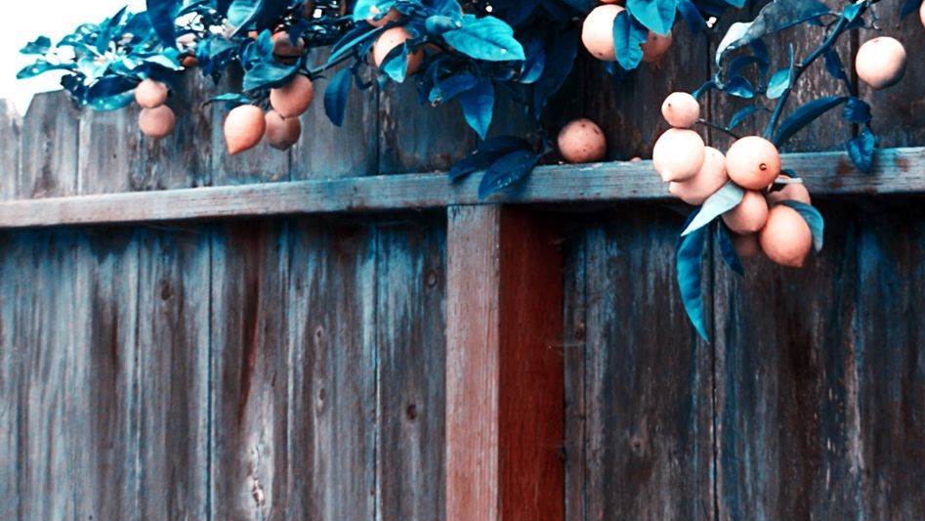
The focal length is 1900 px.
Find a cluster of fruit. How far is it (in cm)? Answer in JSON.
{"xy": [739, 171], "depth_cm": 214.3}
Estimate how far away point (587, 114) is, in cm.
266.6
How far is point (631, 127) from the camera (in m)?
2.612
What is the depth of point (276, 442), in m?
3.059
